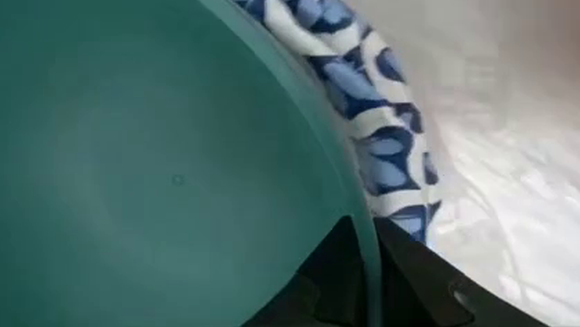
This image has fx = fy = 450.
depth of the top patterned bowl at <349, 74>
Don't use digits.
one hundred eighteen millimetres
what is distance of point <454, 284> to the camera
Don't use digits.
sixty-nine millimetres
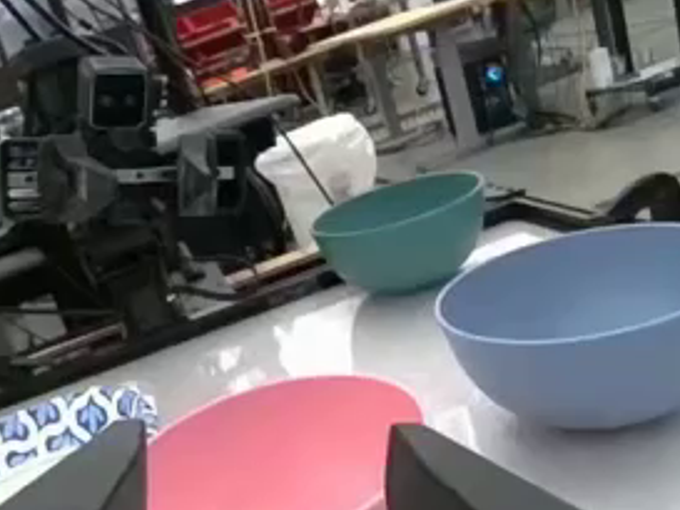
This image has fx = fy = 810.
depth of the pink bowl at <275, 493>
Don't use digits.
four hundred four millimetres
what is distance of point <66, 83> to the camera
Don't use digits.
five hundred ninety-nine millimetres
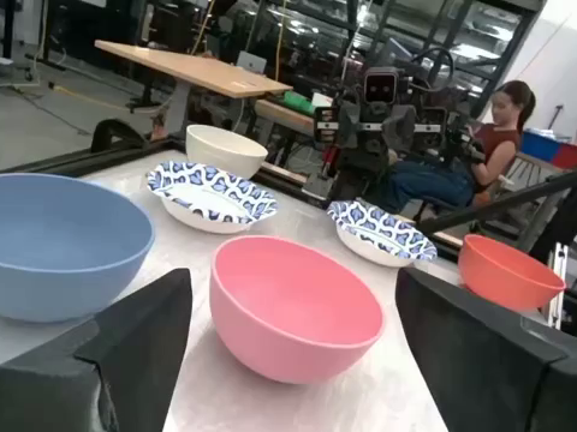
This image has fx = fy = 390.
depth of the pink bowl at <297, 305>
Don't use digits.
three hundred ninety millimetres
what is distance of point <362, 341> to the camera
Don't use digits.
three hundred twenty millimetres
